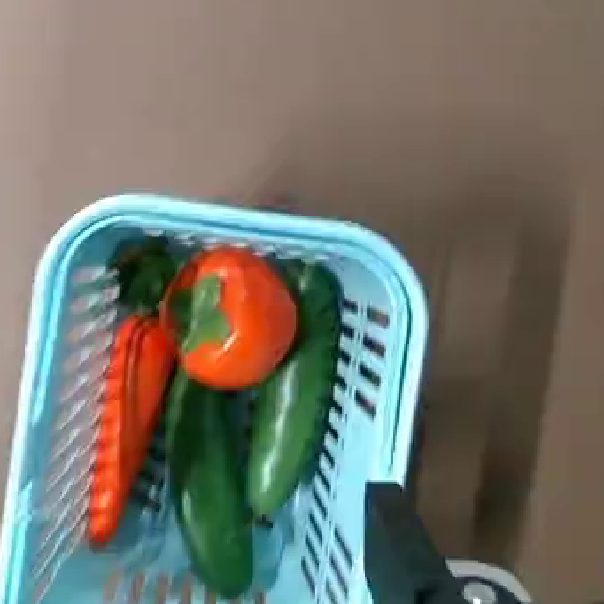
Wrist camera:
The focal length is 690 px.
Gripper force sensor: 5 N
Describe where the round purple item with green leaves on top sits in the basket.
The round item with green leaves is orange-red, not purple, and it sits towards the top end of the basket, on top of the long green items.
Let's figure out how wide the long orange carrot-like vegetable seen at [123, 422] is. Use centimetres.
3.7 cm
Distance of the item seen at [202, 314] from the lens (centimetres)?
42.5 cm
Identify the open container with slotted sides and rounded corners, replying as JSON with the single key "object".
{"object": "plastic basket"}
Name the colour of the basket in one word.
Blue
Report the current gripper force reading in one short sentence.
The gripper force sensor reads 5 N.
